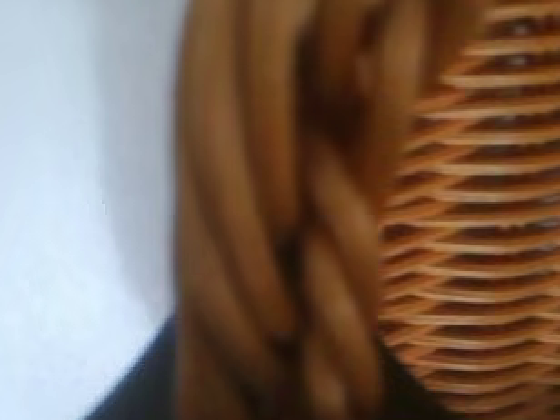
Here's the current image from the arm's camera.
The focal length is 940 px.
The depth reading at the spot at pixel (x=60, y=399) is 18.6 centimetres.
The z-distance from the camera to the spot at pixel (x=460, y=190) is 15.5 centimetres.
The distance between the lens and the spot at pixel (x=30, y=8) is 14.7 centimetres.
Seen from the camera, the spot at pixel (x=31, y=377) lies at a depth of 18.2 centimetres.
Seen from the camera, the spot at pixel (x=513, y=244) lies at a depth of 16.3 centimetres.
